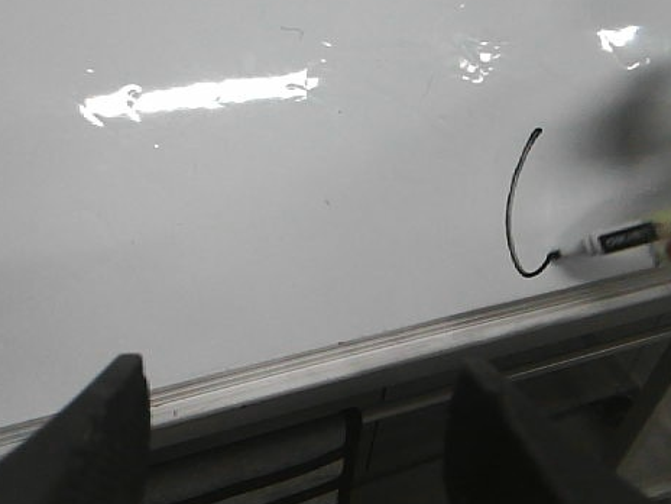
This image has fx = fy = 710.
> Report the point-to-point distance between pixel (262, 210) and pixel (112, 287). Give it in metres. Leave out the unit.
0.079
> Work out how far pixel (142, 448) is from the camera's viewpoint. Give it in metres. Leave out the unit.
0.104
> Camera-wise, pixel (570, 267) or pixel (112, 287), which is closer?
pixel (112, 287)
